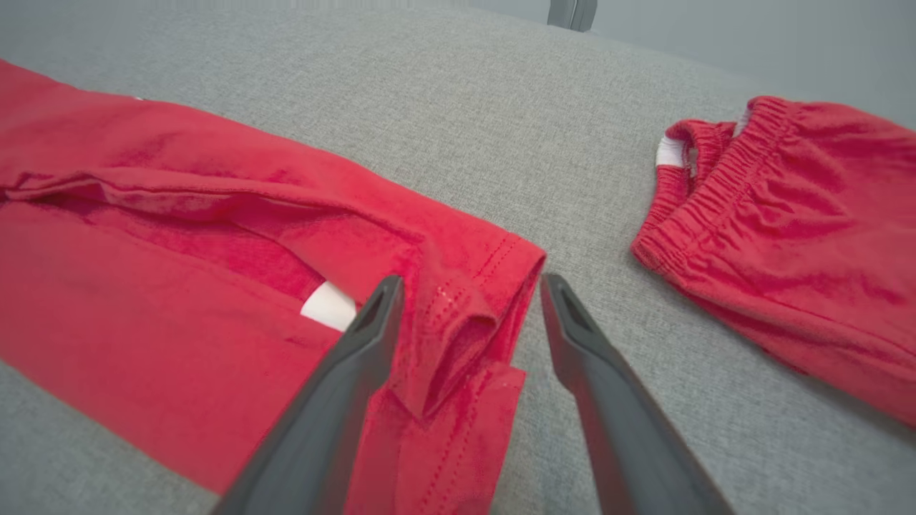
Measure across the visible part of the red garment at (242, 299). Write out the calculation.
Real size ≈ 14.0 cm
Edge pixels: (197, 481), (282, 138)
Size in the image = √((282 - 197)² + (481 - 138)²) = 353 px
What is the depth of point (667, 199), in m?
0.17
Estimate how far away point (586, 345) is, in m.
0.08
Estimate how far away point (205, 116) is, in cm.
18.2
